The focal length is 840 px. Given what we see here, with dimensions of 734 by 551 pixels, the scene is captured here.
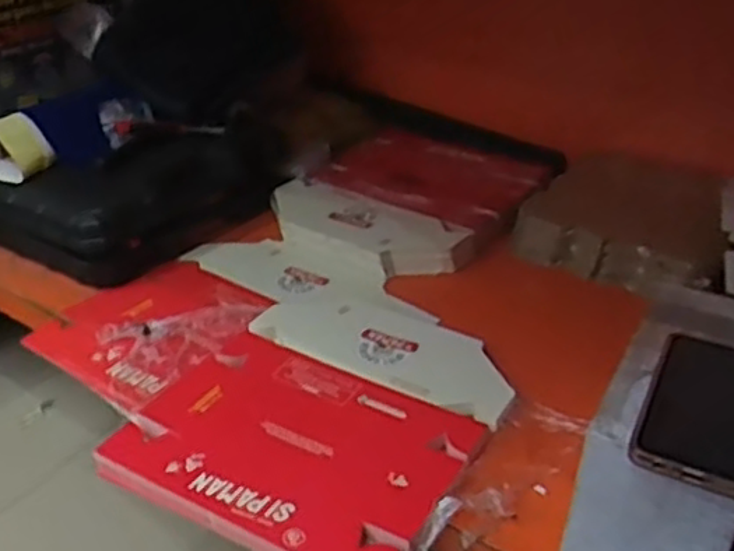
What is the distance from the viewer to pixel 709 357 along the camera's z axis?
2.041 ft

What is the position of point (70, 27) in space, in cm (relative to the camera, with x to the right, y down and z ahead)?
(-42.8, -35.9, 120.0)

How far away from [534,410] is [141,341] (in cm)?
41.0

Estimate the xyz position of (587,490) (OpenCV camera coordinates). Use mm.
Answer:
(153, 148, 593)

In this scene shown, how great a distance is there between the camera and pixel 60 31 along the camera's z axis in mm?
1193

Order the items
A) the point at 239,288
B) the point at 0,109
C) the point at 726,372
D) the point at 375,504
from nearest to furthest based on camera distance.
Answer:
the point at 726,372 < the point at 375,504 < the point at 239,288 < the point at 0,109

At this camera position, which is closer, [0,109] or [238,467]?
[238,467]

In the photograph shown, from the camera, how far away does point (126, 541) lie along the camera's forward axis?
0.861 meters

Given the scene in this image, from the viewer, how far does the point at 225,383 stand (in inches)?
32.68

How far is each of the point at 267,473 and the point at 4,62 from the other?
2.440 ft

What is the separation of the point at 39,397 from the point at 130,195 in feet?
1.068

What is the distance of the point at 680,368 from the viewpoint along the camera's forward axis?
62.4cm

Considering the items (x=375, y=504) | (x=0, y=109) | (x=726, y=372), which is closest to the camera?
(x=726, y=372)

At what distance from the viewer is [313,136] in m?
1.217

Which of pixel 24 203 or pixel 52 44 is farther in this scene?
pixel 52 44

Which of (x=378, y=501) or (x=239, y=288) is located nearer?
(x=378, y=501)

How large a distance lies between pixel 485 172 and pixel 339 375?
0.455 meters

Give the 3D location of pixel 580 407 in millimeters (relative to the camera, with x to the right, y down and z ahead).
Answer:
(206, 127, 825)

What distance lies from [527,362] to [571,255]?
0.165 metres

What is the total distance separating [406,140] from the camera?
4.268 ft

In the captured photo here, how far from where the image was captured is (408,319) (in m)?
0.939

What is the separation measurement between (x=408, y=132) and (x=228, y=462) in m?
0.711

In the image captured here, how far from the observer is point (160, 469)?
721 millimetres
